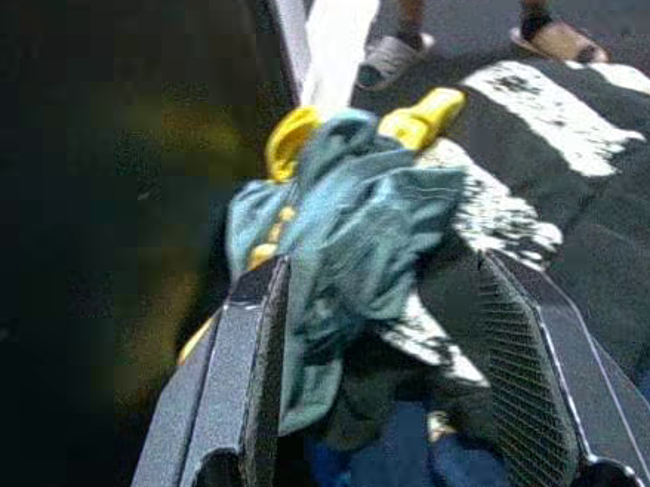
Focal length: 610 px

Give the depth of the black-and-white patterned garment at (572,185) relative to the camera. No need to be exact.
around 30 centimetres
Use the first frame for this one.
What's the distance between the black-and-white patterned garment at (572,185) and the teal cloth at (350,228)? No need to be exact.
around 11 centimetres
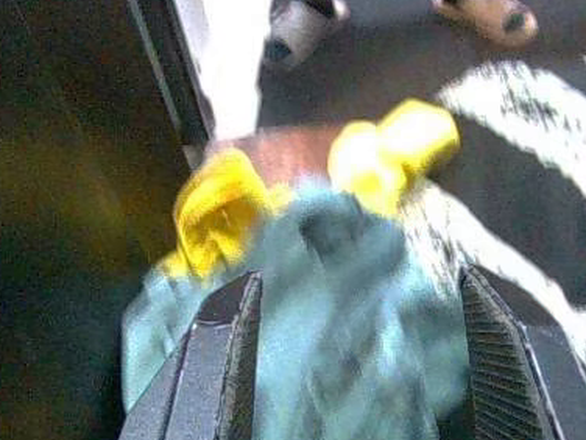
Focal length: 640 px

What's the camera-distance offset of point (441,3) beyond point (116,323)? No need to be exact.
around 109 centimetres
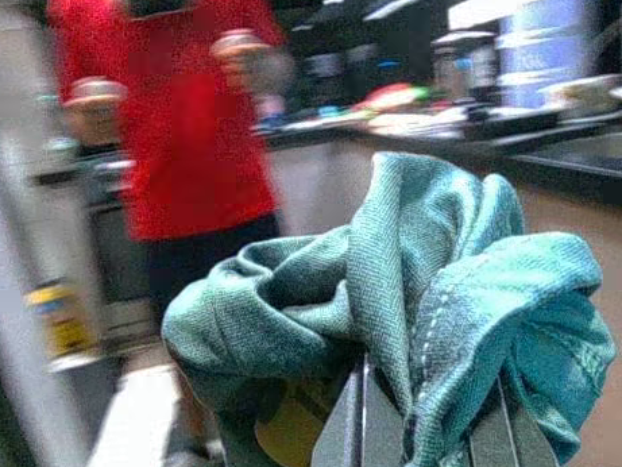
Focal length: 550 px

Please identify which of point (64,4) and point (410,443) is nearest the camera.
point (410,443)
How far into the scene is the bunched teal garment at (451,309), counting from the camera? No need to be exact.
around 8 centimetres
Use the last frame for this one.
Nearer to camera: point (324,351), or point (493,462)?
point (493,462)
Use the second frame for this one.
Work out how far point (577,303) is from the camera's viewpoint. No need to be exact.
around 21 centimetres
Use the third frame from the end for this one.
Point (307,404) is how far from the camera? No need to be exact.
around 31 centimetres
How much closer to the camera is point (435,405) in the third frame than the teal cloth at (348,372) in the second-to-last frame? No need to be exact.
11 centimetres
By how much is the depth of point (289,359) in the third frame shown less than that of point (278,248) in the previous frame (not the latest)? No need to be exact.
10 centimetres
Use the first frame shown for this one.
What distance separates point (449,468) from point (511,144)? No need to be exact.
around 17 centimetres
